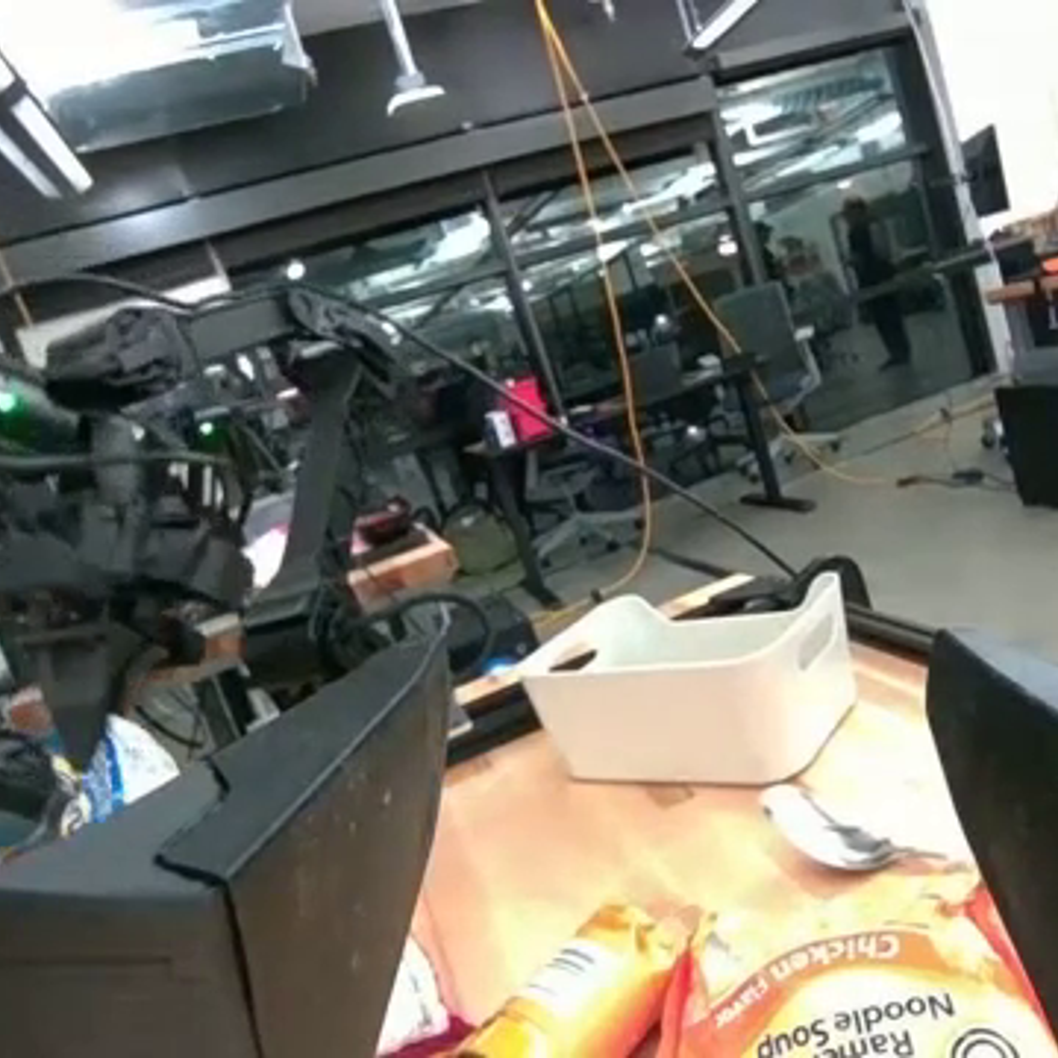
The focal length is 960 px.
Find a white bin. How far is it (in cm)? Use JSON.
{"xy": [703, 700], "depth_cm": 54.7}
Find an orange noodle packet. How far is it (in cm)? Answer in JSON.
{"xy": [889, 974], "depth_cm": 32.0}
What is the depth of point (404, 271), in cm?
443.4
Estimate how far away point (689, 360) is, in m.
4.808
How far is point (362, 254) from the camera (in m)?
4.372
